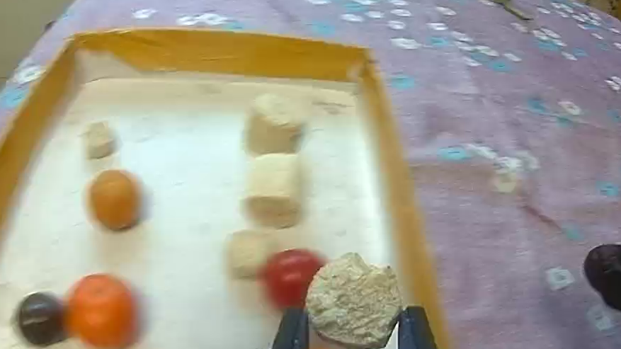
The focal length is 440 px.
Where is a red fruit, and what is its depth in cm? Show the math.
Position in the image: (288, 274)
Edges: (275, 304), (302, 249)
Size in the image = sqrt((302 - 275)^2 + (304 - 249)^2) = 61 px
Actual size: about 2.9 cm
Depth = focal length * actual size / size in the image = 440 * 2.9 / 61 = 20.9 cm
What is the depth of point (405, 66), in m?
0.383
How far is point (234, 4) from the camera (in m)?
0.399
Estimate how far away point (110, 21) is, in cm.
34.0
